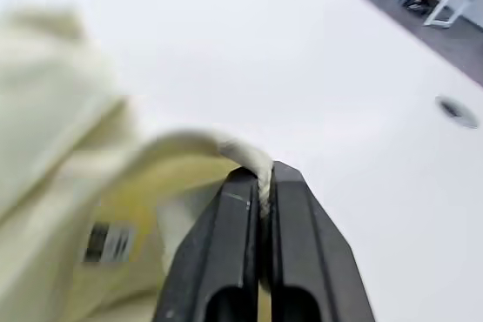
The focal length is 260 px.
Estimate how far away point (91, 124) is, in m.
0.152
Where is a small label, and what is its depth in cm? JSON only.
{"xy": [110, 243], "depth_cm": 11.9}
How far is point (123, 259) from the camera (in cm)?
12.1
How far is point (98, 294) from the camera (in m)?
0.116
